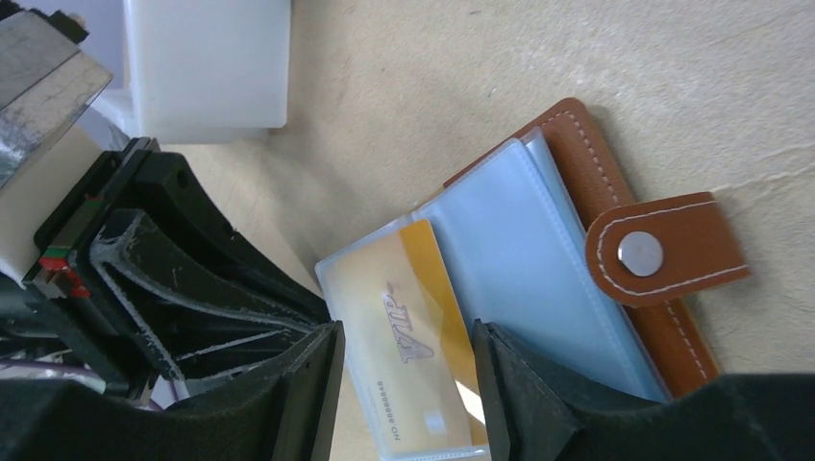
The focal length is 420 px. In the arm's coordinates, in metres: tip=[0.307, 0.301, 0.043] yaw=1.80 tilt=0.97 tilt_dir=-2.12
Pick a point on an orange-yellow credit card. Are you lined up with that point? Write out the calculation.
Orange-yellow credit card: pixel (409, 323)
Going straight down, the gripper lands at: (428, 303)
Offset right in the picture ≈ -0.008 m
Offset up in the picture ≈ -0.009 m
Picture right, in the arm's axes = (cos(yaw), sin(yaw)) = (cos(1.80), sin(1.80)) = (-0.227, 0.974)
Picture up, in the arm's axes = (-sin(yaw), cos(yaw)) = (-0.974, -0.227)
Move = offset right × picture right + offset up × picture up = -0.008 × (-0.227, 0.974) + (-0.009) × (-0.974, -0.227) = (0.011, -0.006) m
Target = tip + move = (0.307, 0.301) + (0.011, -0.006) = (0.318, 0.295) m
Distance to move = √(0.011² + (-0.006)²) = 0.013 m
Lined up (within 0.02 m)? 0.013 < 0.02, so yes
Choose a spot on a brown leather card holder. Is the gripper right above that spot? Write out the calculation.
Brown leather card holder: pixel (569, 123)
Going straight down, the gripper lands at: (428, 303)
Offset right in the picture ≈ 0.045 m
Offset up in the picture ≈ 0.064 m
Picture right, in the arm's axes = (cos(yaw), sin(yaw)) = (cos(1.80), sin(1.80)) = (-0.227, 0.974)
Picture up, in the arm's axes = (-sin(yaw), cos(yaw)) = (-0.974, -0.227)
Move = offset right × picture right + offset up × picture up = 0.045 × (-0.227, 0.974) + 0.064 × (-0.974, -0.227) = (-0.073, 0.029) m
Target = tip + move = (0.307, 0.301) + (-0.073, 0.029) = (0.234, 0.330) m
Distance to move = √((-0.073)² + 0.029²) = 0.079 m
Lined up (within 0.02 m)? 0.079 ≥ 0.02, so no
